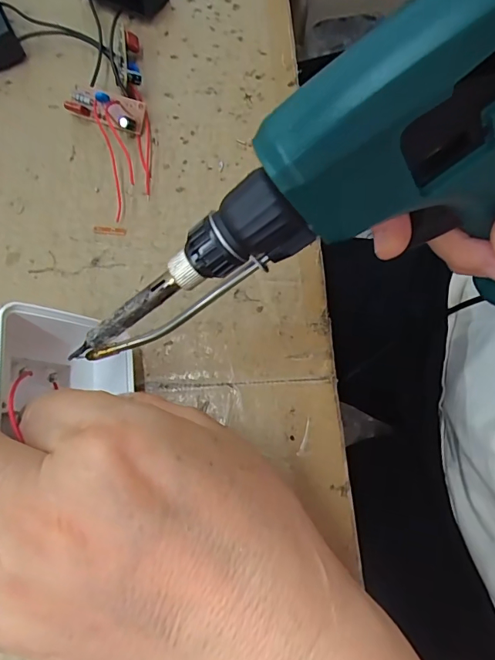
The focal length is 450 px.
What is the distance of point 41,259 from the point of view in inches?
8.79

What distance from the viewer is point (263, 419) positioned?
0.195 m

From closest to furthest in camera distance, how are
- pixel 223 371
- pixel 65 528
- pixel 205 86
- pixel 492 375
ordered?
pixel 65 528 → pixel 223 371 → pixel 205 86 → pixel 492 375

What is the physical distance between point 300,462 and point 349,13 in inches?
59.74

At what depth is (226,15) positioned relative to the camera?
27.8 centimetres

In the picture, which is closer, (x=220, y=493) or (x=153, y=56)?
(x=220, y=493)

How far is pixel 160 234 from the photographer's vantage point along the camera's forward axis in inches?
8.94

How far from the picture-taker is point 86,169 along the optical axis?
24.1cm

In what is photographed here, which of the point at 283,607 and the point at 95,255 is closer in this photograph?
the point at 283,607

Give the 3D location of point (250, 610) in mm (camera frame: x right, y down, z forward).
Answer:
(1, 73, 117)

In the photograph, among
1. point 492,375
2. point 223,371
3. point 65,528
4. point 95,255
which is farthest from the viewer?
point 492,375

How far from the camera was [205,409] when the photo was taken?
0.649ft

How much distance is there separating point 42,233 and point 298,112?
0.159m

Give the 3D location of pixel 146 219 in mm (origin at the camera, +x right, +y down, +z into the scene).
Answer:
(-52, -57, 231)

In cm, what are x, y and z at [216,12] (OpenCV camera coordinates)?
(-1.9, -19.7, 27.9)

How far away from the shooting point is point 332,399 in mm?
198

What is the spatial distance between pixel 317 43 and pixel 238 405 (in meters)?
1.426

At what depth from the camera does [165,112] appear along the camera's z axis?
0.253m

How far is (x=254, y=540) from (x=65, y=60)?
11.17 inches

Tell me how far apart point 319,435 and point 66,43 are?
266 mm

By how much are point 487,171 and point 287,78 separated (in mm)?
161

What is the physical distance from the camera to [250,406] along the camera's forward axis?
0.645 ft

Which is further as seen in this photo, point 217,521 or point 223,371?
point 223,371
